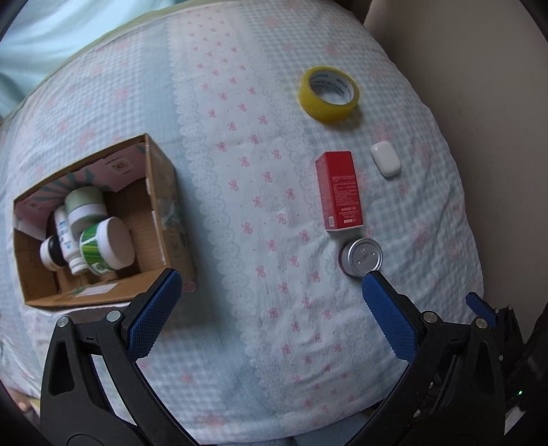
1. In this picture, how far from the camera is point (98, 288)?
About 0.194 m
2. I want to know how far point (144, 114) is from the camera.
About 0.273 m
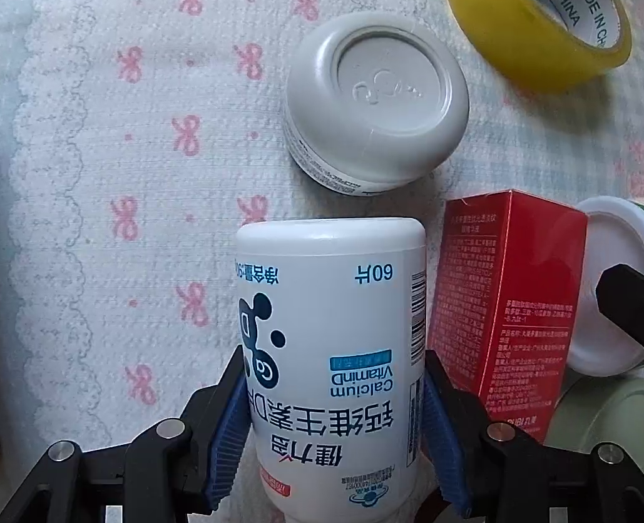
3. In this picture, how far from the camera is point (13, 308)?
About 0.114 m
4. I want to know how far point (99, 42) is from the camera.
About 0.116 m
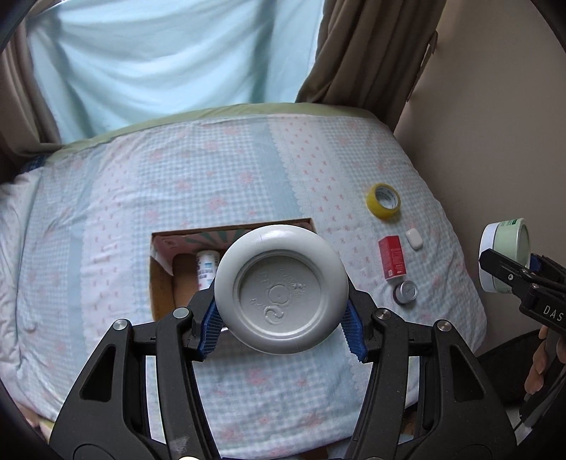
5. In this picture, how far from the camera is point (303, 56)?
About 0.769 m
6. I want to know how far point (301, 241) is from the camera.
About 0.088 m
